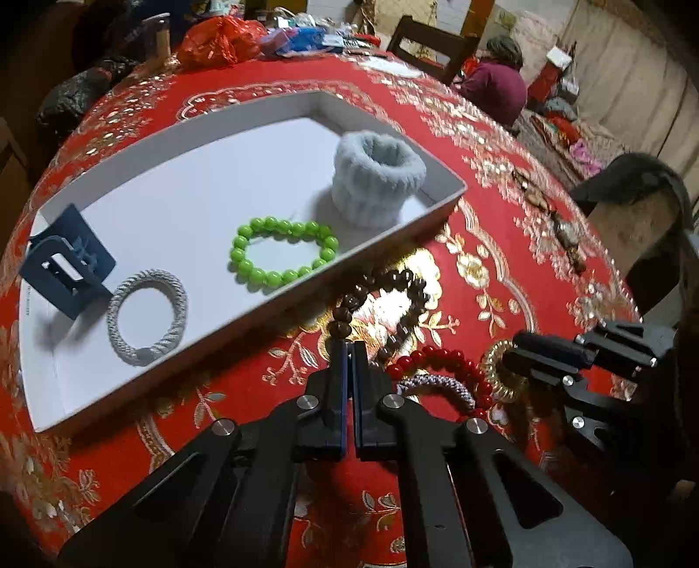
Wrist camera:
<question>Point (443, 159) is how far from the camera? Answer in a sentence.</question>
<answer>The depth is 268 mm.</answer>
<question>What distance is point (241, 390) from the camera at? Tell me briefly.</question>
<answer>About 124 mm.</answer>
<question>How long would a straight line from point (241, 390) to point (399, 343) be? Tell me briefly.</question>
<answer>roughly 91 mm</answer>
